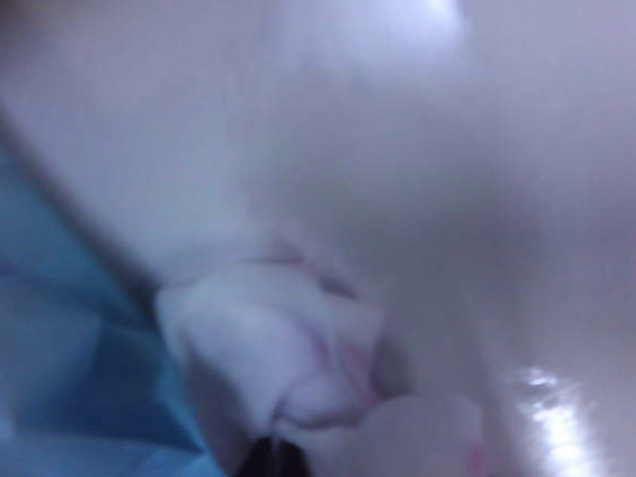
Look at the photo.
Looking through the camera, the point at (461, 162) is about 8.1 cm away.
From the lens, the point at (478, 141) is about 7.9 cm away.
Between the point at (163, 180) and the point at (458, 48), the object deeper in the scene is the point at (163, 180).
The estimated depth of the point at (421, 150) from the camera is 8.2 cm.
